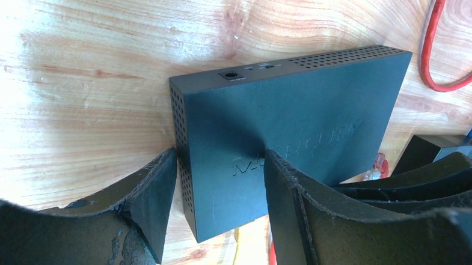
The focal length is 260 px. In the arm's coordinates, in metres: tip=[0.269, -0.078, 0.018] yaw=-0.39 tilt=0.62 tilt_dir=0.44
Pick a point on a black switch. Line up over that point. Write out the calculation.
Black switch: pixel (299, 115)
Spot straight below the gripper: (219, 153)
Gap right in the picture ≈ 0.045 m
Gap up in the picture ≈ 0.020 m
Picture right, in the arm's axes = (cos(yaw), sin(yaw)) = (cos(-0.39), sin(-0.39)) = (0.925, -0.380)
Picture up, in the arm's axes = (-sin(yaw), cos(yaw)) = (0.380, 0.925)
Move = gap right · picture right + gap up · picture up = 0.045 · (0.925, -0.380) + 0.020 · (0.380, 0.925) = (0.049, 0.001) m
Goal = tip + move = (0.269, -0.078) + (0.049, 0.001) = (0.318, -0.077) m
Length of the move = √(0.049² + 0.001²) = 0.049 m
Already lined up (within 0.02 m)? 0.049 ≥ 0.02, so no
